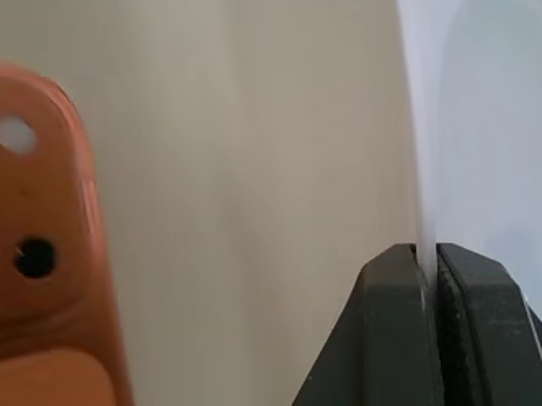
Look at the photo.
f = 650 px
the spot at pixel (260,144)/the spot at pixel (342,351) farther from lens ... the spot at pixel (260,144)
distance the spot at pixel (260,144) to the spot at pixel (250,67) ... 0.021 meters
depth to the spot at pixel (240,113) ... 0.171 meters
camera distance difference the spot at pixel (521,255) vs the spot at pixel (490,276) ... 0.062 meters
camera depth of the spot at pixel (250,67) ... 0.176 meters
